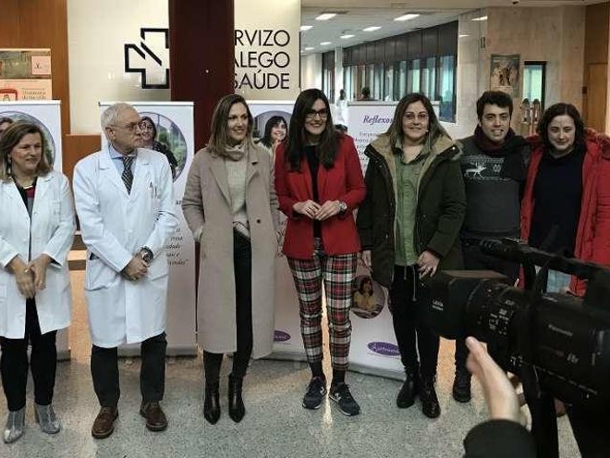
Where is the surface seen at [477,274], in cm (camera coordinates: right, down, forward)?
(33, 9, 139)

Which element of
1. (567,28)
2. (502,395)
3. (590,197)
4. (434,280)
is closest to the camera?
(502,395)

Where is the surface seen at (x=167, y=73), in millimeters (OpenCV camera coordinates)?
(-1530, -1731, 7981)

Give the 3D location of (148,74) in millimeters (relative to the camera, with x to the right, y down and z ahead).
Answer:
(-1774, -1748, 8102)

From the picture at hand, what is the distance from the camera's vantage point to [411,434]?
10.8ft

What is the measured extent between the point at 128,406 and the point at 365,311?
1.38 meters

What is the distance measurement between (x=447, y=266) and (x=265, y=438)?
1.14m

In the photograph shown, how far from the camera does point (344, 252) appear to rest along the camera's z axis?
3.44 metres

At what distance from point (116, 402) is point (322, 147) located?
5.06 feet

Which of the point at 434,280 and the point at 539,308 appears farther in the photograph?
the point at 434,280

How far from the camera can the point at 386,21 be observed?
14.8 metres

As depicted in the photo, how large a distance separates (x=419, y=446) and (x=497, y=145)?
1.44 meters

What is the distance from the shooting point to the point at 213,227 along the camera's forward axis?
332 cm

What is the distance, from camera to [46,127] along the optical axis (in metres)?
3.93

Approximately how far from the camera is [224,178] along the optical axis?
335cm

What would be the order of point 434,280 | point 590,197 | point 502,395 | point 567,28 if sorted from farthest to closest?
point 567,28
point 590,197
point 434,280
point 502,395

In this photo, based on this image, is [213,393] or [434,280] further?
[213,393]

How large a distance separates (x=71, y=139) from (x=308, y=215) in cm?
531

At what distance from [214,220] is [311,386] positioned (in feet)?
3.30

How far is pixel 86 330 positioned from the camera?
4.78 m

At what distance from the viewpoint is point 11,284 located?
10.2ft

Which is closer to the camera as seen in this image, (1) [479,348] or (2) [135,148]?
(1) [479,348]

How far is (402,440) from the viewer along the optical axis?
3.24 m
